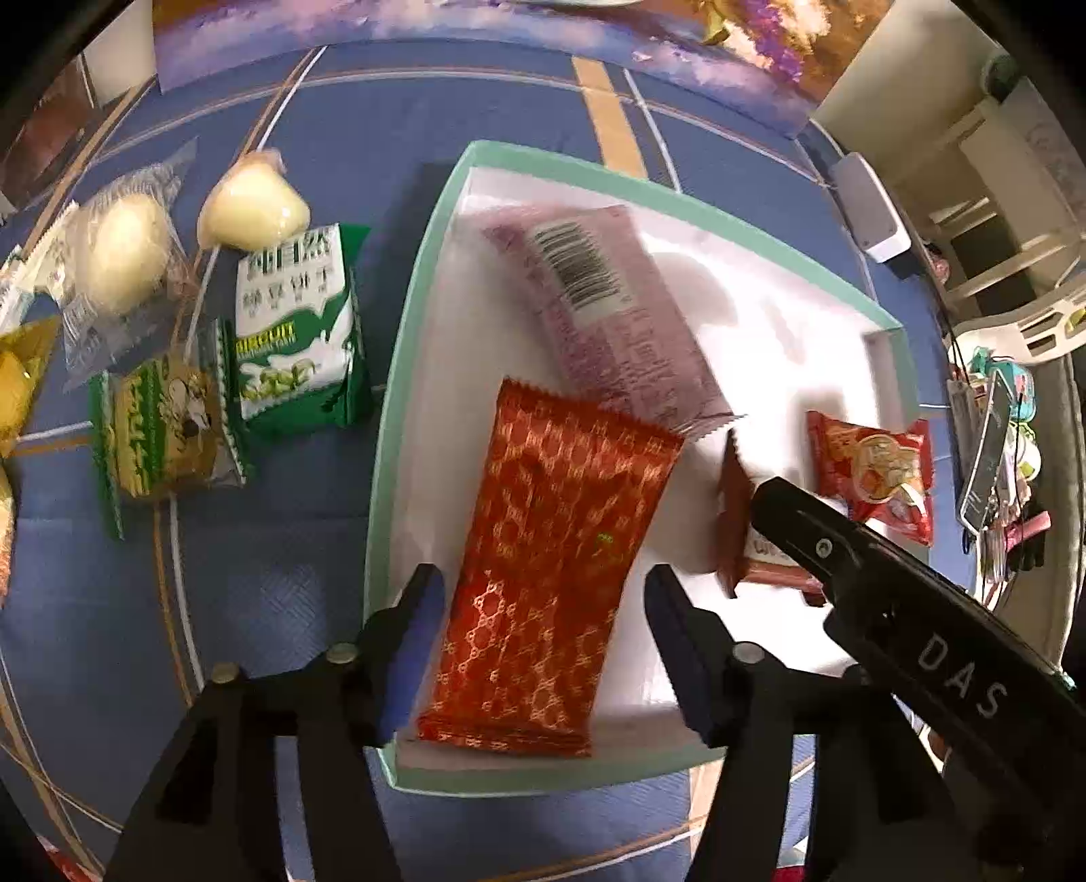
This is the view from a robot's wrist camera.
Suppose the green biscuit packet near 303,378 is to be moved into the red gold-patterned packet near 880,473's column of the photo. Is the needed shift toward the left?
no
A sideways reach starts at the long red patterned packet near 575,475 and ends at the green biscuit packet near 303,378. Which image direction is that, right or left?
left
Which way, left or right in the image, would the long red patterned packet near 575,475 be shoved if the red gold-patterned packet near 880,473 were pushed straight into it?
left
